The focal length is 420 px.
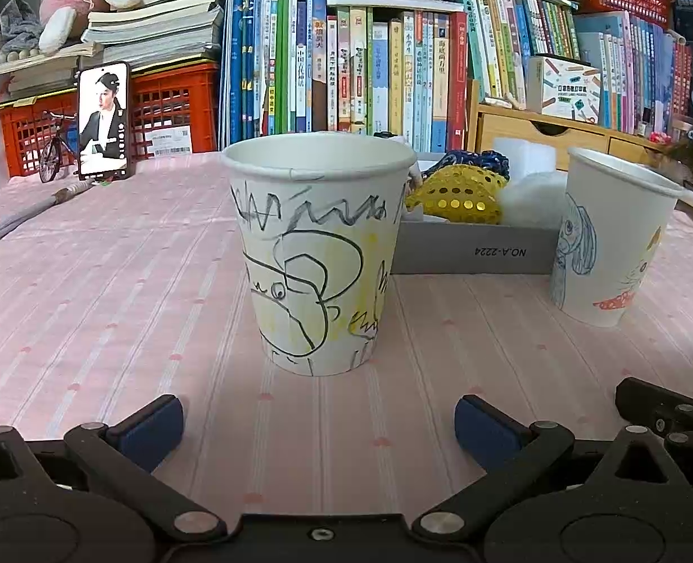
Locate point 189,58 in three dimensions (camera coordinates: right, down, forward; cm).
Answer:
(-19.4, -28.6, 45.2)

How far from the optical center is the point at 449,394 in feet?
0.54

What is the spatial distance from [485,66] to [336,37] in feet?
0.80

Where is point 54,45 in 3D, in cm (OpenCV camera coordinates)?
(-37.8, -32.1, 38.9)

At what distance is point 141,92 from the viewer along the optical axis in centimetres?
48.4

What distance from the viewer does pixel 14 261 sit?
10.10 inches

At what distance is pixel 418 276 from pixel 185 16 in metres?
0.47

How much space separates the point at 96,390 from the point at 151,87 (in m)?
0.48

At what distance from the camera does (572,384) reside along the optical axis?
0.17 metres

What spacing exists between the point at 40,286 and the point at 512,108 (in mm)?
624

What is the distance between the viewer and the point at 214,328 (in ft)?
0.64

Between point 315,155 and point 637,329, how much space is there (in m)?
0.21

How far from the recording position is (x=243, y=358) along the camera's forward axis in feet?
0.58

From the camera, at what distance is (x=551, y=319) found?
21.2cm

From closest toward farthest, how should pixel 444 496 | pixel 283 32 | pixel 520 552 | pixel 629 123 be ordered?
pixel 520 552
pixel 444 496
pixel 283 32
pixel 629 123

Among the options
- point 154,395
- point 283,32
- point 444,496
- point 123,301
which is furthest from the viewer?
point 283,32

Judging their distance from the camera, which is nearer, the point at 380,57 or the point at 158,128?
the point at 158,128

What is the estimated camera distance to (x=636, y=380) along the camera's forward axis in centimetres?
14.4

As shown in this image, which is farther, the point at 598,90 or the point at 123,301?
the point at 598,90

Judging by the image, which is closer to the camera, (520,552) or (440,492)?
(520,552)

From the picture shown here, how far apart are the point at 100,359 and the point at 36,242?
0.673 feet

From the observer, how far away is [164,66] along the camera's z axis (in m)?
0.46

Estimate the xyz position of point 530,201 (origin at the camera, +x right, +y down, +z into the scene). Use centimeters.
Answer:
(13.1, -5.7, 27.6)
